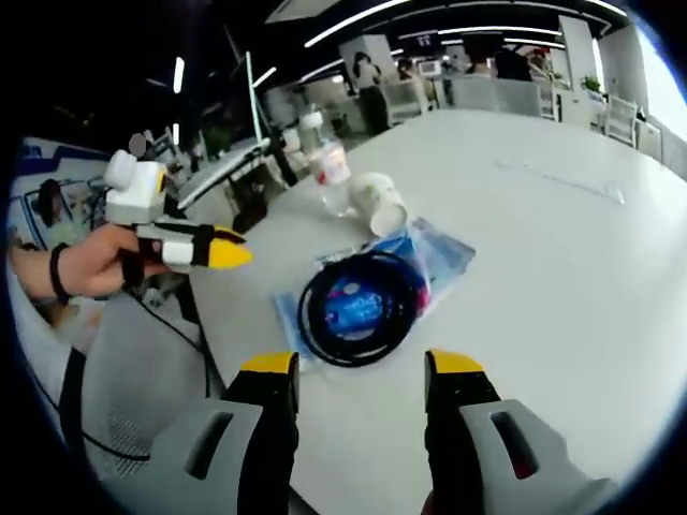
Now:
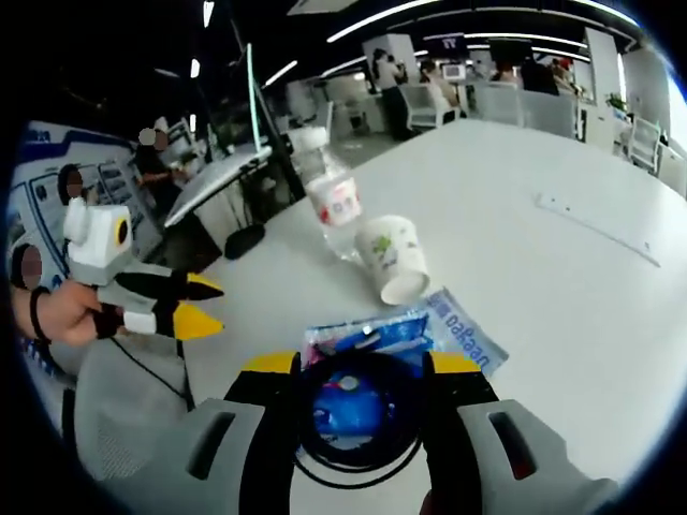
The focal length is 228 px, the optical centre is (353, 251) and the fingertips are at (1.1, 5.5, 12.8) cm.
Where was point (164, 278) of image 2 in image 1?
[194, 227]
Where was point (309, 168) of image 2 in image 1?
[308, 143]
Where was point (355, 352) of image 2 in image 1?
[356, 257]
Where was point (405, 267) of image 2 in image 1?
[387, 201]
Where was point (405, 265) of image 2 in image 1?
[386, 200]
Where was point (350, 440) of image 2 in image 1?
[358, 336]
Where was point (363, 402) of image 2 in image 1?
[366, 303]
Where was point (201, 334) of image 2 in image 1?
[233, 264]
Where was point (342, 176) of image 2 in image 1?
[335, 146]
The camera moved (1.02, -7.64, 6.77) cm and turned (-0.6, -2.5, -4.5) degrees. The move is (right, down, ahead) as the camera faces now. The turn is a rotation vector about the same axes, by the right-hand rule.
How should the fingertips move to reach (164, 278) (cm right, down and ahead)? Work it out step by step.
In image 1: (194, 227)
Lens distortion: too large to triangulate
Estimated depth ≈ 18.4 cm
Right of the camera ≈ -20.7 cm
Down from the camera ≈ 3.0 cm
From the fingertips = (right, down, depth) − fingertips = (-20.7, 3.0, 18.4) − (1.1, 5.5, 12.8) = (-21.8, -2.5, 5.6) cm
Would closing now pinch that exact spot? no
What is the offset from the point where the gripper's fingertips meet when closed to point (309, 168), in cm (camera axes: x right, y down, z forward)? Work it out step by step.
In image 1: (308, 143)
Lens distortion: too large to triangulate
Estimated depth ≈ 24.5 cm
Right of the camera ≈ -5.1 cm
Down from the camera ≈ -9.4 cm
From the fingertips = (right, down, depth) − fingertips = (-5.1, -9.4, 24.5) − (1.1, 5.5, 12.8) = (-6.2, -14.9, 11.7) cm
Would closing now pinch that exact spot? no
